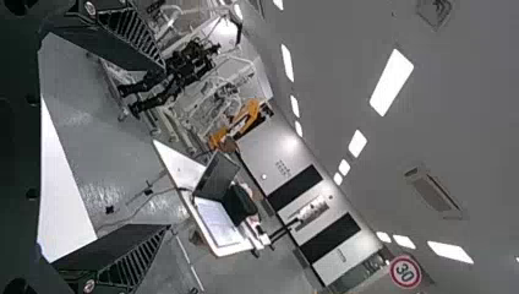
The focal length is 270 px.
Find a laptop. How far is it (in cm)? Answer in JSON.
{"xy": [222, 169], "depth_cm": 130.4}
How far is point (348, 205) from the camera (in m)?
8.886
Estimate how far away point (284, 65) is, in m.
6.242
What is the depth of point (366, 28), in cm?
289.4
